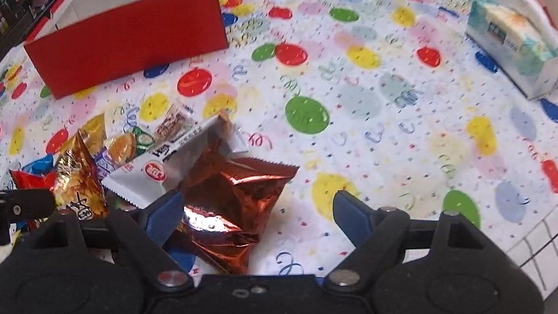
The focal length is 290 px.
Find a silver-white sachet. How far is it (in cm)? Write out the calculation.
Location: (149, 173)
Endpoints: (162, 143), (182, 179)
Size in pixels = sqrt((182 - 162)^2 + (179 - 143)^2) = 41 px
Actual size: about 3.0 cm
Distance = focal length * actual size / size in pixels = 290 * 3.0 / 41 = 21.2 cm
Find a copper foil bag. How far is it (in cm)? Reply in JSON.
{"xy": [226, 204], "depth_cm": 18.5}
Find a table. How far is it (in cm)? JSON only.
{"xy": [402, 110], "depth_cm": 28.5}
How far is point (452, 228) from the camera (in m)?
0.074
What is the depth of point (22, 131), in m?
0.331
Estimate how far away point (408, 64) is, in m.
0.332
